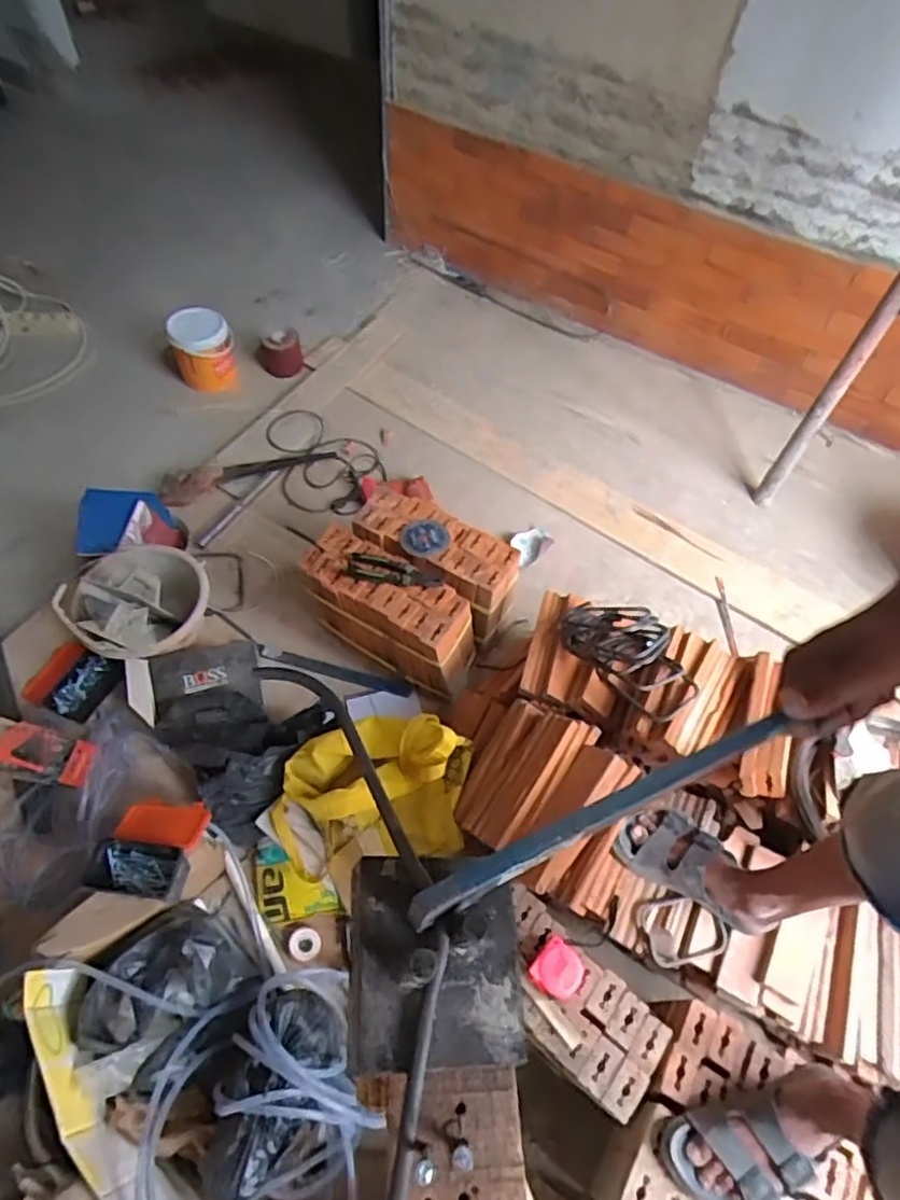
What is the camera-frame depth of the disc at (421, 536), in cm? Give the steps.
Opposite edges: (398, 539), (451, 539)
Actual span across the view ~ 10.7 cm
Apparent span = 451 - 398 = 53 px
Focal length ~ 680 px
Depth = focal length * actual span / apparent span = 680 * 10.7 / 53 = 137.3 cm
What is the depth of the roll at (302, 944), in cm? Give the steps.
Opposite edges: (304, 925), (304, 964)
Actual span across the view ~ 6.7 cm
Apparent span = 964 - 925 = 39 px
Depth = focal length * actual span / apparent span = 680 * 6.7 / 39 = 116.8 cm
